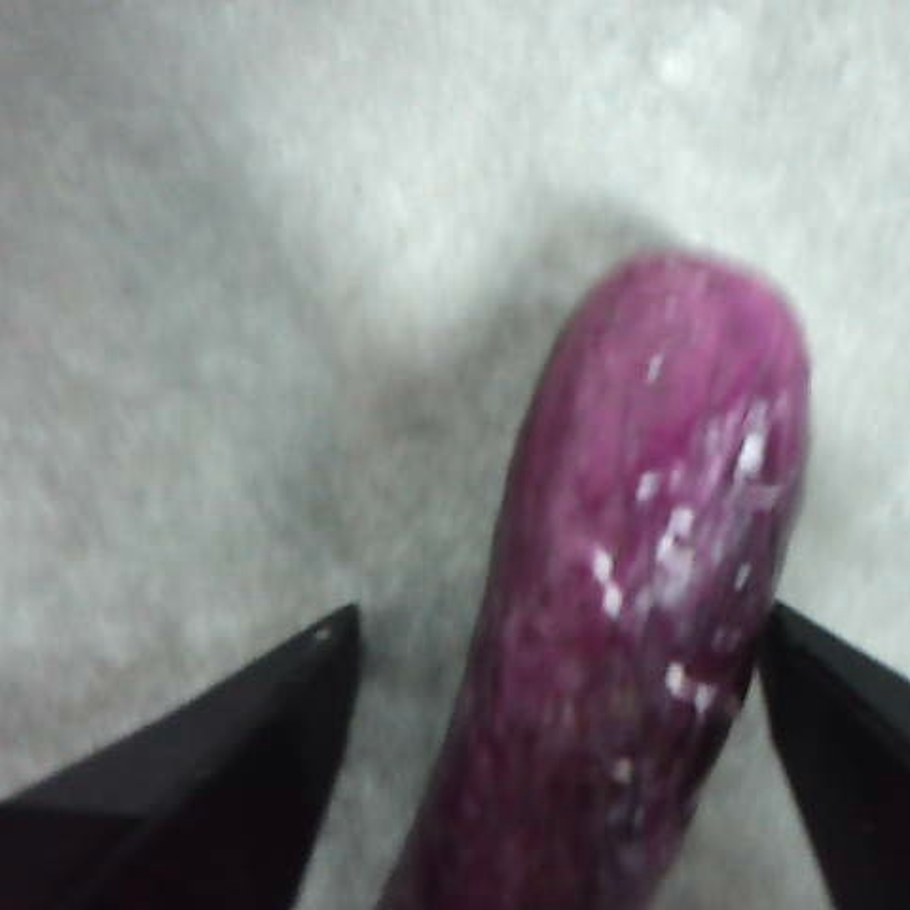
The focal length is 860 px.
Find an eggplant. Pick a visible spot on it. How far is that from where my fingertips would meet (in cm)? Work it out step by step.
Where the fingertips would meet: pixel (558, 630), depth ≈ 13.3 cm
Eggplant: pixel (651, 501), depth ≈ 9.9 cm
Forward = object depth - fingertip depth = 9.9 - 13.3 = -3.4 cm
Right of the fingertips ≈ 1.1 cm
Down from the fingertips ≈ -2.2 cm
Distance = √(forward² + right² + down²) = √((-3.4)² + 1.1² + (-2.2)²) = 4.2 cm
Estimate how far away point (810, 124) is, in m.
0.144
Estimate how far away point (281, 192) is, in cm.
14.0
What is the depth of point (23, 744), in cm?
14.0
